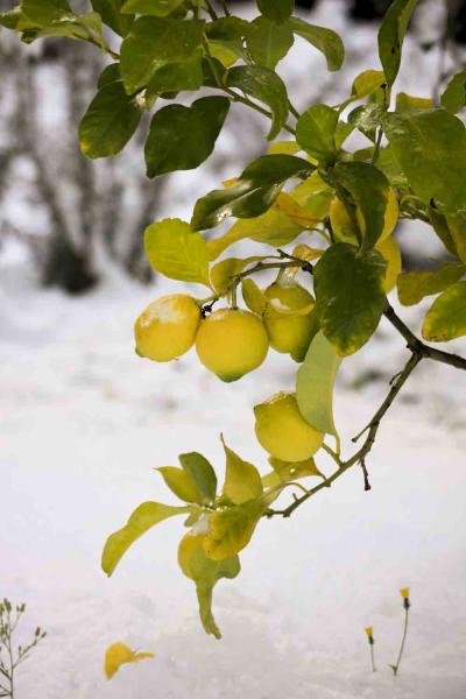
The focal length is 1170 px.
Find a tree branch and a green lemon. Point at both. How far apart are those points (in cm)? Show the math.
Tree branch: pixel (365, 445), depth: about 105.6 cm
Green lemon: pixel (290, 318), depth: about 101.7 cm
Difference across the image: about 13.3 cm
Depth difference = 105.6 - 101.7 = 3.9 cm
Total distance = sqrt(difference across the image^2 + depth difference^2) = sqrt(13.3^2 + 3.9^2) = 13.9 cm
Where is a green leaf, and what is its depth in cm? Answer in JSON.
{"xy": [249, 190], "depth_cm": 88.9}
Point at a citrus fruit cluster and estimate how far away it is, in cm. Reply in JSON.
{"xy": [228, 329], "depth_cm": 97.2}
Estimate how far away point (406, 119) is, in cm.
85.5
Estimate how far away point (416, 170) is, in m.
0.838
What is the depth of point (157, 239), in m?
0.989
